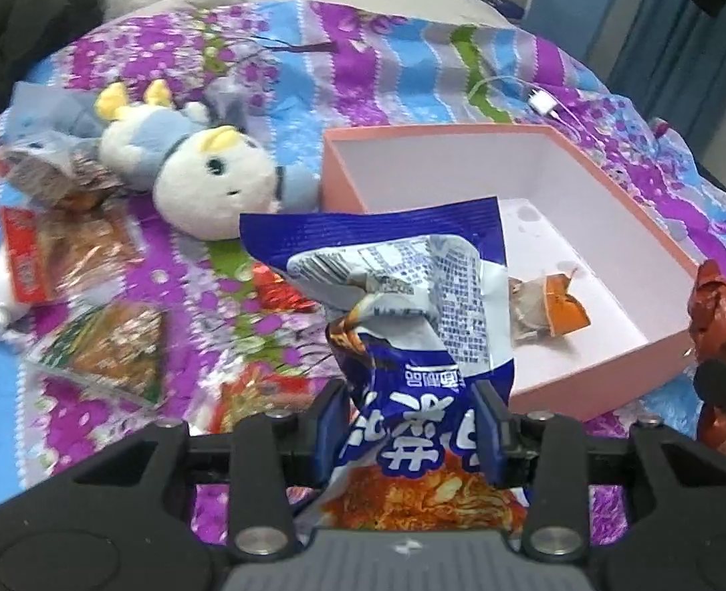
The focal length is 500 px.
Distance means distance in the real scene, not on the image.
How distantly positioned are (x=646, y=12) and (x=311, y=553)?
2721 mm

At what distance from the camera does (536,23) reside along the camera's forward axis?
1.732 m

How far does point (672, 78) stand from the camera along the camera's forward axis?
74.74 inches

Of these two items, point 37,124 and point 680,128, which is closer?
point 37,124

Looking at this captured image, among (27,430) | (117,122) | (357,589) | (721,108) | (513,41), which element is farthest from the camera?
(721,108)

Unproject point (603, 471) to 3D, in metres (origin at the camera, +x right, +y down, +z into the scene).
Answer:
(0.049, 0.037, 0.091)

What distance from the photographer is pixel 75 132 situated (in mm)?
548

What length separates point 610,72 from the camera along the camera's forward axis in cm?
221.6

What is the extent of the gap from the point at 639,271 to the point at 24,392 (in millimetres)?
643

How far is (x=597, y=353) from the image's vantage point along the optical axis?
1.603 ft

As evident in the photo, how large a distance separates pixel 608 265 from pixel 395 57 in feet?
1.629

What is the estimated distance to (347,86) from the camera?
0.765 metres

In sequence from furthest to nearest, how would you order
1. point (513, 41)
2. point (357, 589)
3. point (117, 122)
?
point (513, 41) → point (117, 122) → point (357, 589)

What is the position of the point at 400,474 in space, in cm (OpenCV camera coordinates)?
(1.0, 5.1, 13.7)

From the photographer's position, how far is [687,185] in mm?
737

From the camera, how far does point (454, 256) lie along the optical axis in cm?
18.0

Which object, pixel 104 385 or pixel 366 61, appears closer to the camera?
pixel 104 385

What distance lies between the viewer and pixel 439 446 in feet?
0.453

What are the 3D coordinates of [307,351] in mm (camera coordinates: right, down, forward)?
(-50, 51, 453)

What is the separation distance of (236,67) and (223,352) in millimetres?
448

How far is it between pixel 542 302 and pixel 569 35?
162.5 cm

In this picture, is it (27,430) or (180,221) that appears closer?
(27,430)

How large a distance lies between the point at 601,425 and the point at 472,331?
1.072 feet
